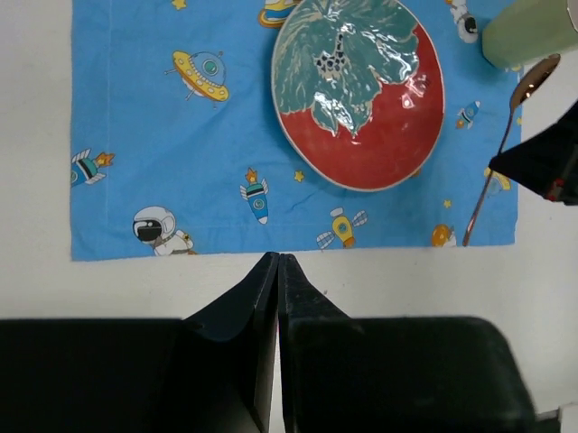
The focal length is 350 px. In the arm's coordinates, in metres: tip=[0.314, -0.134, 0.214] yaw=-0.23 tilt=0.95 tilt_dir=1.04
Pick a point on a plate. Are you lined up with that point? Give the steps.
Plate: pixel (358, 83)
Going straight down, the gripper lands at: (202, 238)
Offset right in the image ≈ 0.165 m
Offset up in the image ≈ 0.166 m
Image right, in the arm's axes = (cos(yaw), sin(yaw)) = (cos(-0.23), sin(-0.23)) = (0.974, -0.228)
Image up, in the arm's axes = (-sin(yaw), cos(yaw)) = (0.228, 0.974)
Move = offset right × image right + offset up × image up = 0.165 × (0.974, -0.228) + 0.166 × (0.228, 0.974) = (0.199, 0.124) m
Target = tip + move = (0.314, -0.134) + (0.199, 0.124) = (0.513, -0.010) m
Length of the move = √(0.199² + 0.124²) = 0.234 m
Lined up (within 0.02 m)? 0.234 ≥ 0.02, so no
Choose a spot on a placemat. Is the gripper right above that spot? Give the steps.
Placemat: pixel (187, 169)
Going straight down, the gripper lands at: (202, 238)
Offset right in the image ≈ -0.014 m
Offset up in the image ≈ 0.064 m
Image right, in the arm's axes = (cos(yaw), sin(yaw)) = (cos(-0.23), sin(-0.23)) = (0.974, -0.228)
Image up, in the arm's axes = (-sin(yaw), cos(yaw)) = (0.228, 0.974)
Move = offset right × image right + offset up × image up = -0.014 × (0.974, -0.228) + 0.064 × (0.228, 0.974) = (0.001, 0.066) m
Target = tip + move = (0.314, -0.134) + (0.001, 0.066) = (0.315, -0.068) m
Length of the move = √(0.001² + 0.066²) = 0.066 m
Lined up (within 0.02 m)? 0.066 ≥ 0.02, so no
